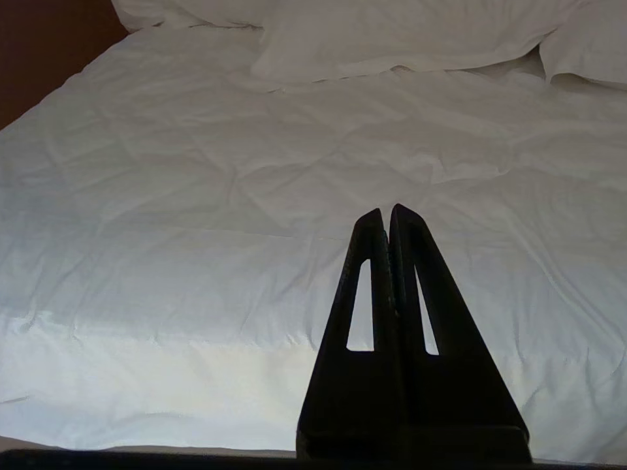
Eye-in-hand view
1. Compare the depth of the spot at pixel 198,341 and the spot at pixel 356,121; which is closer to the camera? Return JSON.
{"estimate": "spot at pixel 198,341"}
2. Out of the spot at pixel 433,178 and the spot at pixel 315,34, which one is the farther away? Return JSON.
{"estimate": "spot at pixel 315,34"}
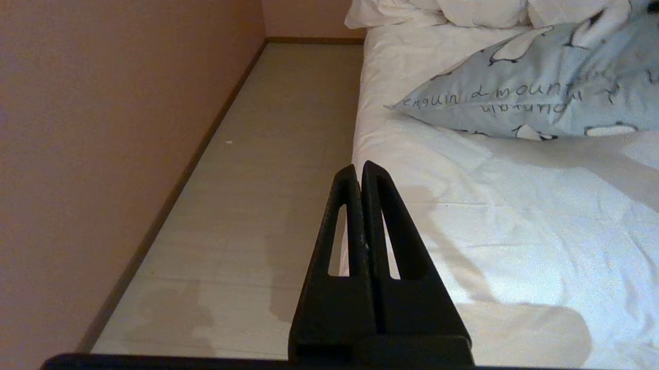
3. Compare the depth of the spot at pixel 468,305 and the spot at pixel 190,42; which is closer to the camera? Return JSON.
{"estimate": "spot at pixel 468,305"}
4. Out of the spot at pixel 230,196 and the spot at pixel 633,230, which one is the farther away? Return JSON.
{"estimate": "spot at pixel 230,196"}
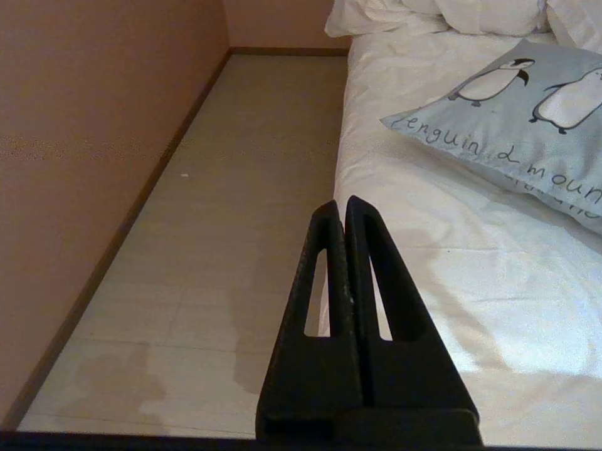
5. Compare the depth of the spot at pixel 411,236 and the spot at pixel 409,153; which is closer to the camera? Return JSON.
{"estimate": "spot at pixel 411,236"}
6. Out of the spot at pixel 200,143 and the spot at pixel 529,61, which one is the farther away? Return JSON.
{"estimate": "spot at pixel 200,143"}
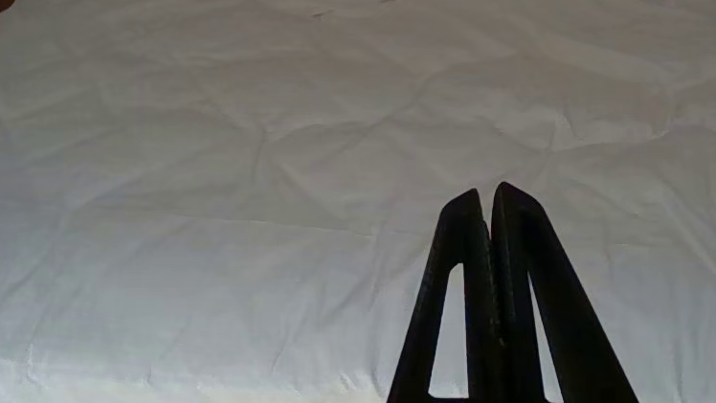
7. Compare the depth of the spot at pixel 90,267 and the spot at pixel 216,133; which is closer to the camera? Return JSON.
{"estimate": "spot at pixel 90,267"}
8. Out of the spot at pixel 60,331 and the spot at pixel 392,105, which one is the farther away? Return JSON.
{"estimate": "spot at pixel 392,105"}
